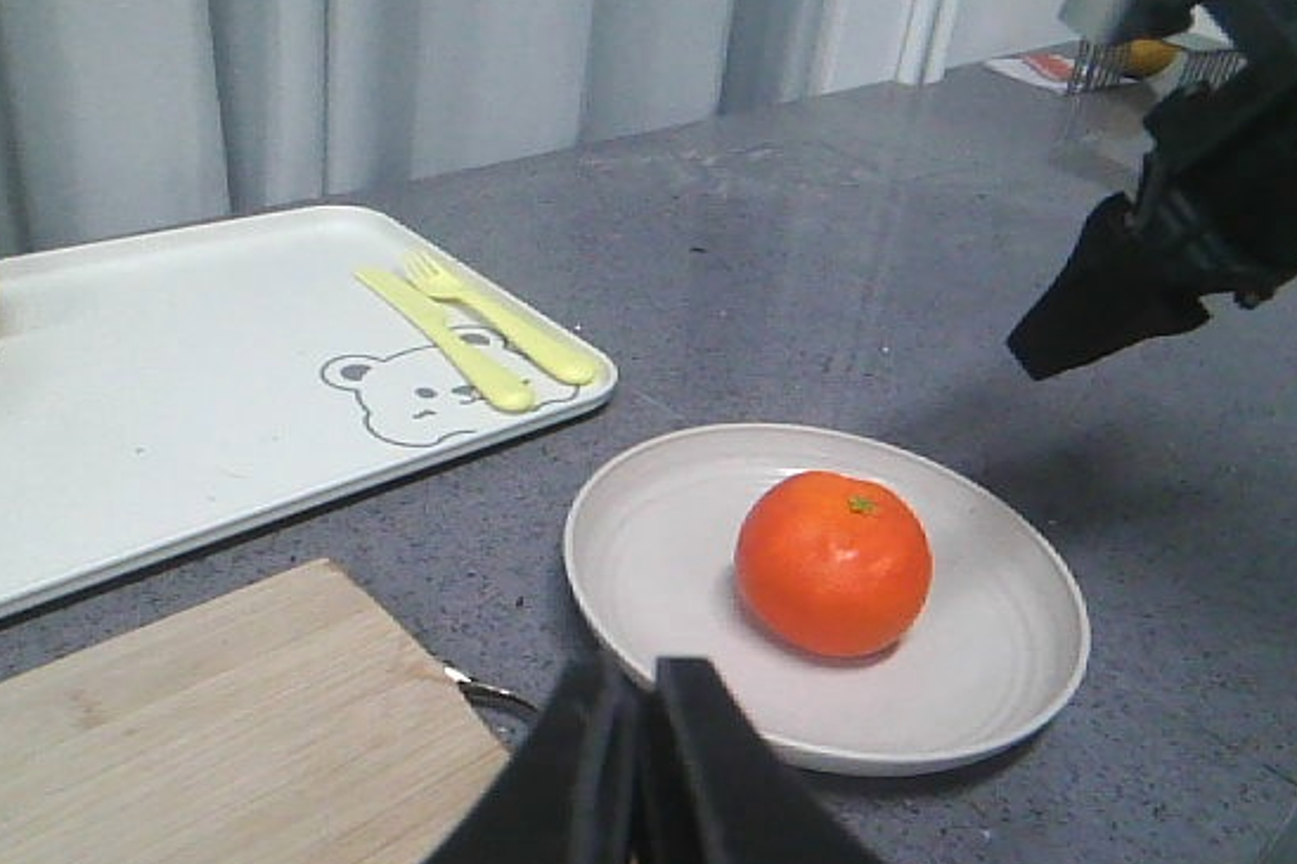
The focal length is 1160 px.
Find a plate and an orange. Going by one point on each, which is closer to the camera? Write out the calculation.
Plate: pixel (656, 566), depth ≈ 46.8 cm
Orange: pixel (829, 562), depth ≈ 40.8 cm
Depths: 40.8 < 46.8
Answer: orange
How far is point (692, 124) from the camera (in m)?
0.999
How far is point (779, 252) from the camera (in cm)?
77.5
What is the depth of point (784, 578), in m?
0.413
